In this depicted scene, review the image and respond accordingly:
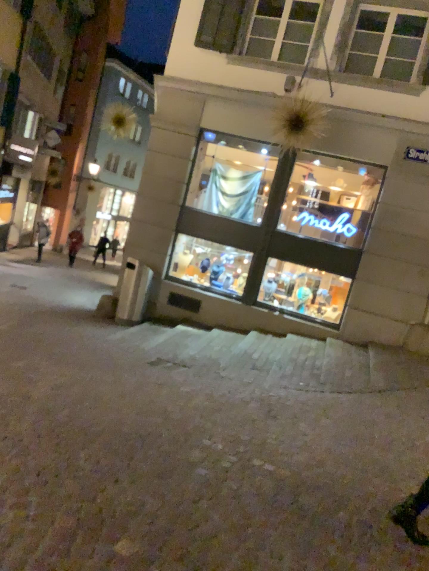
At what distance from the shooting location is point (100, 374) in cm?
477

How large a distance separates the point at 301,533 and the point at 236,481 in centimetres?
55

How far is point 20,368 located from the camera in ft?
14.6

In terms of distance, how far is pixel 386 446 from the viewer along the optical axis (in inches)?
157

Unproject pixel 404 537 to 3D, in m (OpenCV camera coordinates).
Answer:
(1.01, 1.38, 2.55)

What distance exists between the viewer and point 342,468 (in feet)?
11.1

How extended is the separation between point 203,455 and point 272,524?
2.77 ft

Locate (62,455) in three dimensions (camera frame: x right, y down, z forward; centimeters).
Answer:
(-92, 107, 291)

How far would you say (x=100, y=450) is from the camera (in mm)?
3055

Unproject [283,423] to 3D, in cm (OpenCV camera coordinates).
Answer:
(61, 126, 418)

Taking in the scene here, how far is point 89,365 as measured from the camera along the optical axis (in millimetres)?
4996

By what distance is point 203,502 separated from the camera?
2607 mm

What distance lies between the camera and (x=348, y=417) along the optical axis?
15.2ft

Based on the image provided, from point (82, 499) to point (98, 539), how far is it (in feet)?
1.10

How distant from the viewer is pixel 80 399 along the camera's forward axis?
156 inches
